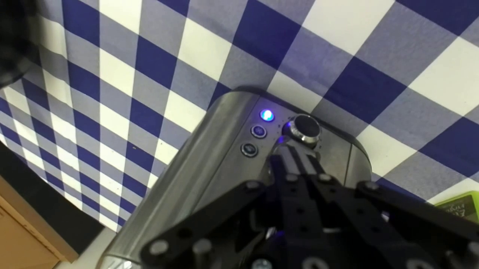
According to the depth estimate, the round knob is 19.4 cm from the camera.
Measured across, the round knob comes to 2.4 cm.
